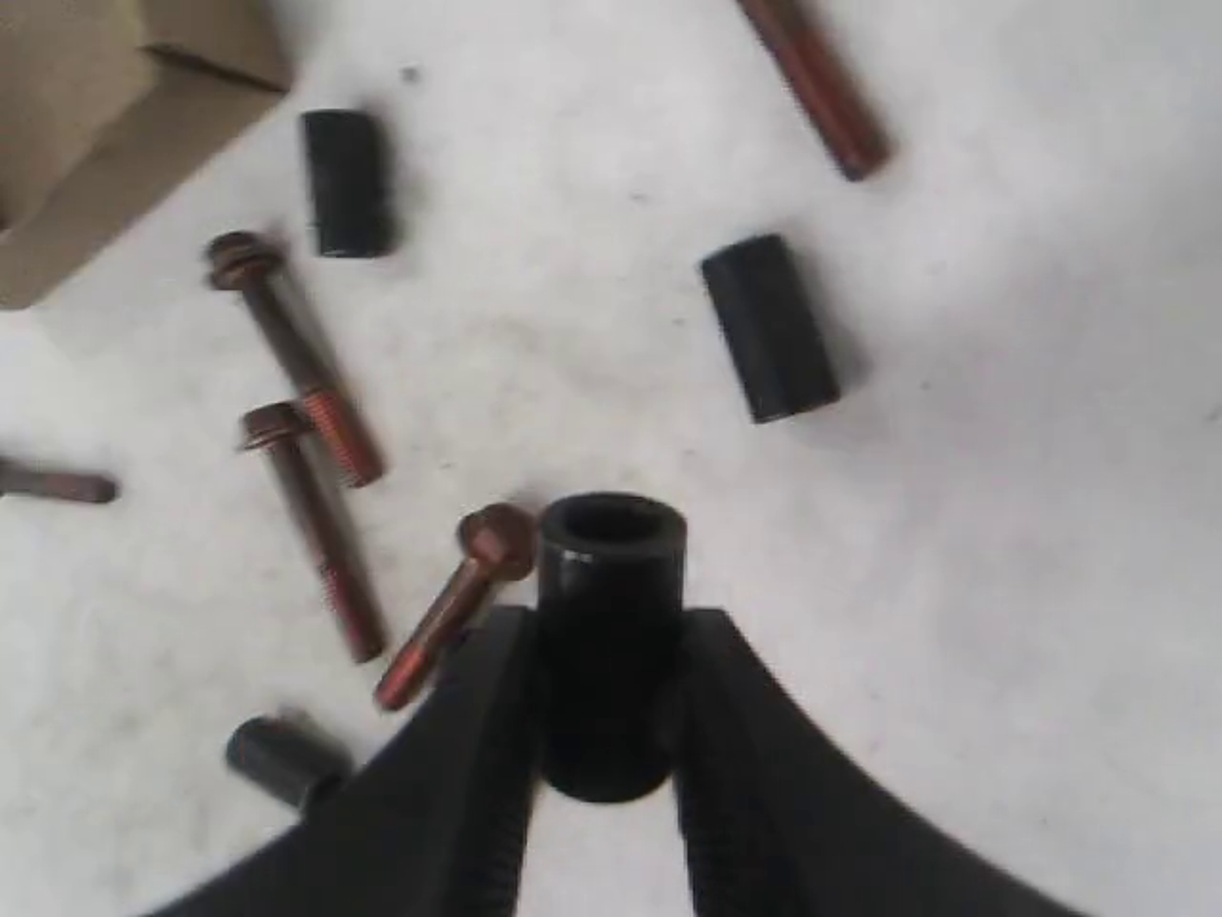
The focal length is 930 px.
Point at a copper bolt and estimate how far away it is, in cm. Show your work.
Position in the image: (243, 262)
Opposite edges: (223, 235), (382, 469)
Apparent span = sqrt((382 - 223)^2 + (469 - 235)^2) = 283 px
Actual span ≈ 7.3 cm
Depth = focal length * actual span / apparent span = 930 * 7.3 / 283 = 24.0 cm
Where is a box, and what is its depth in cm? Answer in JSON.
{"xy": [121, 90], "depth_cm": 22.2}
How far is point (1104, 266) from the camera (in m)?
0.158
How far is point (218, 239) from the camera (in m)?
0.244
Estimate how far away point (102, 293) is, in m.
0.294
